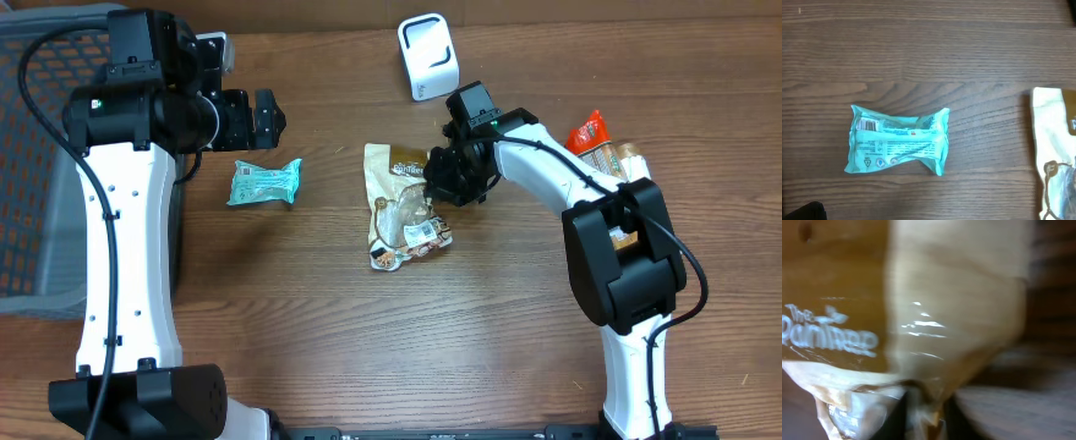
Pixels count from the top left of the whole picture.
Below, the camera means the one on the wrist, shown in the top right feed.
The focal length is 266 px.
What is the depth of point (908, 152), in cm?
32.1
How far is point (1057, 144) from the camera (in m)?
0.37
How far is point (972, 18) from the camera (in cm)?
38.0
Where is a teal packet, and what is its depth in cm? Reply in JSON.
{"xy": [896, 140], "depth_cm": 32.0}
